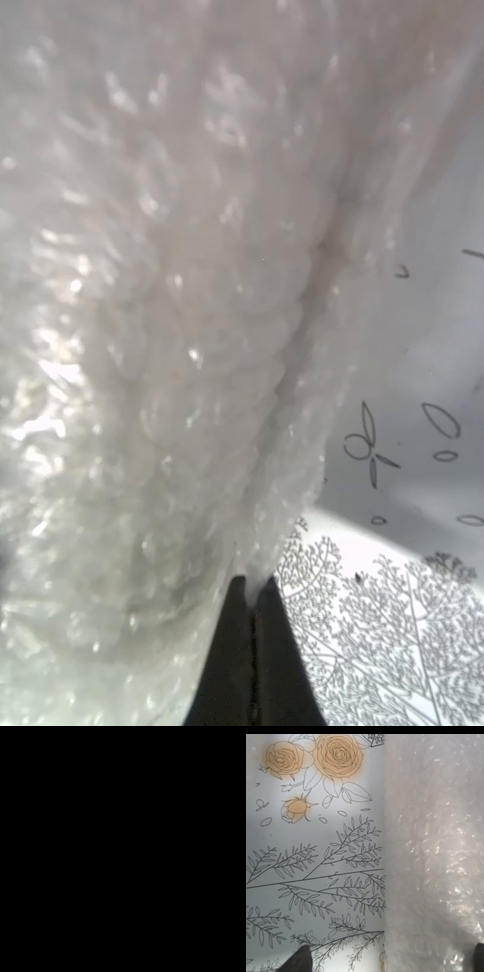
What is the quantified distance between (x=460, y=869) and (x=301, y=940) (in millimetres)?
118

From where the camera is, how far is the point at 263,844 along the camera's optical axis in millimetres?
148

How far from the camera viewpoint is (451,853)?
0.10 m

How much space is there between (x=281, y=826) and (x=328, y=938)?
0.279 feet

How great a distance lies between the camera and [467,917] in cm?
9.2

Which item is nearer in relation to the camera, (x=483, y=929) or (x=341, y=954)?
(x=483, y=929)

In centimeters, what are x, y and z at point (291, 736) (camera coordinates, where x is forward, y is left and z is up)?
(15.8, 5.7, 8.7)

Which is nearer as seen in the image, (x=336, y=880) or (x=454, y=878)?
(x=454, y=878)

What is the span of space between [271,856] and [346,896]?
6.1 centimetres

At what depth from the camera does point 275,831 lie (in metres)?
0.15

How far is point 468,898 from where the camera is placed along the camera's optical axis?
9.4 centimetres

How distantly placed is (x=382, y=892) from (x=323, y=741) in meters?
0.13

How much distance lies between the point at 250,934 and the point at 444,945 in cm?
12.7

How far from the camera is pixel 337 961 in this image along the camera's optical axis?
14.5 centimetres

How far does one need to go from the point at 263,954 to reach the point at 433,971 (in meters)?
0.11

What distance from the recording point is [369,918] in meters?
0.15

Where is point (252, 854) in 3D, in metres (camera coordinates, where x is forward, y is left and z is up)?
(0.147, 0.079, 0.000)

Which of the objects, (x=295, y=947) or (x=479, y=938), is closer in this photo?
(x=479, y=938)

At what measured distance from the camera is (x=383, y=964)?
0.487ft

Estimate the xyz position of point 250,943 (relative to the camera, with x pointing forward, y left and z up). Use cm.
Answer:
(14.2, 7.5, -5.7)

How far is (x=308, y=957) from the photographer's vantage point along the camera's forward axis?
101 mm
